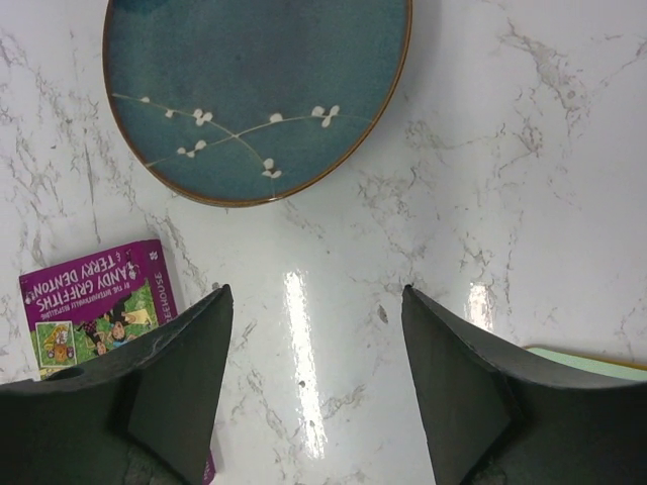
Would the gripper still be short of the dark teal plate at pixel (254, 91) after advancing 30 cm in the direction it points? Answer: no
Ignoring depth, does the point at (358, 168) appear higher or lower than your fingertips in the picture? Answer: In the picture, the point at (358, 168) appears higher than the fingertips.
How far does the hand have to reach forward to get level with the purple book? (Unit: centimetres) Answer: 8.3 cm ahead.
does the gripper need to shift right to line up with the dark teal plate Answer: no
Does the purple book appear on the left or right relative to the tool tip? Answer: Left, as far as I can tell.
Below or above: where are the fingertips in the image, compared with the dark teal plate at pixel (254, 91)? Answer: The fingertips appear below the dark teal plate at pixel (254, 91) in the image.
